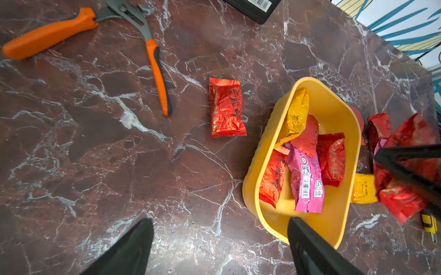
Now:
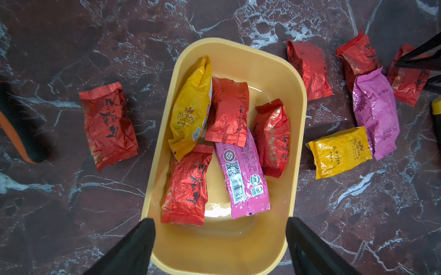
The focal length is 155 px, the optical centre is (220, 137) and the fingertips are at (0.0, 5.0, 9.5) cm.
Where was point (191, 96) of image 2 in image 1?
[299, 109]
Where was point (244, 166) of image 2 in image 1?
[312, 171]
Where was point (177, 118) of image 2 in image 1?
[292, 119]
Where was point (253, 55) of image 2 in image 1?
[333, 100]
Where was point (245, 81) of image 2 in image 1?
[313, 115]
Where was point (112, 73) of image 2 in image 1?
[228, 73]
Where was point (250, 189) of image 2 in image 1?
[313, 190]
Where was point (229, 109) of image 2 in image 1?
[308, 128]
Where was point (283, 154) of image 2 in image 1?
[341, 171]
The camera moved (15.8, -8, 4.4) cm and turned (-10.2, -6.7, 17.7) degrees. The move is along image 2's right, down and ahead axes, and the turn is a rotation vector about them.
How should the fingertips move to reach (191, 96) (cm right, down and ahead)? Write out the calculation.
Same point in image 1: (299, 109)
Lens distortion: small
Corrected for the turn = (299, 109) rotated by (10.2, 6.7, -17.7) degrees = (311, 47)
Disparity in x = 311 − 191 = 120 px
Pixels from centre = 311 − 220 = 91 px
Depth = (focal length × move right − pixels from centre × move ahead) ÷ disparity = (155 × 15.8 − 91 × 4.4) ÷ 120 = (2449 − 400.4) ÷ 120 = 2048.6 ÷ 120 = 17.1 cm
Right of the camera ≈ -3.1 cm
Down from the camera ≈ -4.2 cm
Offset = (right, down, depth) − fingertips = (-3.1, -4.2, 17.1) − (0.0, 5.0, 9.5) = (-3.1, -9.2, 7.6) cm
If I closed now, would that point be between the fingertips? no
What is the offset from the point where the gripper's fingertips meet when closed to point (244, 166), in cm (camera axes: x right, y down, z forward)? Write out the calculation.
Same point in image 1: (312, 171)
Lens distortion: small
Corrected for the turn = (312, 171) rotated by (10.2, 6.7, -17.7) degrees = (340, 110)
Disparity in x = 340 − 244 = 96 px
Pixels from centre = 340 − 220 = 120 px
Depth = (focal length × move right − pixels from centre × move ahead) ÷ disparity = (155 × 15.8 − 120 × 4.4) ÷ 96 = (2449 − 528) ÷ 96 = 1921 ÷ 96 = 20.0 cm
Right of the camera = (x − centre x) × depth ÷ focal length = (244 − 220) × 20.0 ÷ 155 = 3.1 cm
Down from the camera = (y − centre y) × depth ÷ focal length = (166 − 137) × 20.0 ÷ 155 = 3.7 cm
Offset = (right, down, depth) − fingertips = (3.1, 3.7, 20.0) − (0.0, 5.0, 9.5) = (3.1, -1.3, 10.5) cm
If I closed now, would that point be between the fingertips? no
